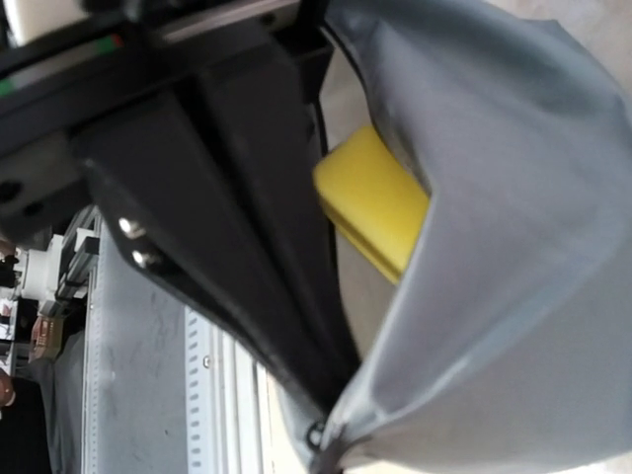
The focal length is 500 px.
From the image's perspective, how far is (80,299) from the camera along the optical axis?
3.174 feet

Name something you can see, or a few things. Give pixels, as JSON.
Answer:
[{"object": "yellow sponge", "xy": [373, 202]}]

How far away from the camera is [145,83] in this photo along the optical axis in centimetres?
9.5

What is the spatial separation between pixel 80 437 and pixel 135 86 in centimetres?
81.2

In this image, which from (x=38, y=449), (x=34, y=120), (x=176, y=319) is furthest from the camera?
(x=38, y=449)

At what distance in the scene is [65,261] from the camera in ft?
3.199

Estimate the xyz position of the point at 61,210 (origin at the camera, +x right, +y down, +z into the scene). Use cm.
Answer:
(-6.8, -0.7, 12.8)

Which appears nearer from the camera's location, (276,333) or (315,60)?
(276,333)

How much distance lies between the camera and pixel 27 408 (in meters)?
0.995

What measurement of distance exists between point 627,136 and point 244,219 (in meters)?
0.125

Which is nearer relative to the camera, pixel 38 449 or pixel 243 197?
pixel 243 197

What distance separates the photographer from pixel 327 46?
143 millimetres

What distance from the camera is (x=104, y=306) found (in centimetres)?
72.4

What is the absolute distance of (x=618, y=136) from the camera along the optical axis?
0.474 ft

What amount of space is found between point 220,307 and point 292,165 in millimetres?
44

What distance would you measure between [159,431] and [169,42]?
1.432 ft

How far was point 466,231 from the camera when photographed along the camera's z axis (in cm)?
9.6

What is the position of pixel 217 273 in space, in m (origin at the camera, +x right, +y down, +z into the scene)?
(-0.018, 0.007, 0.096)
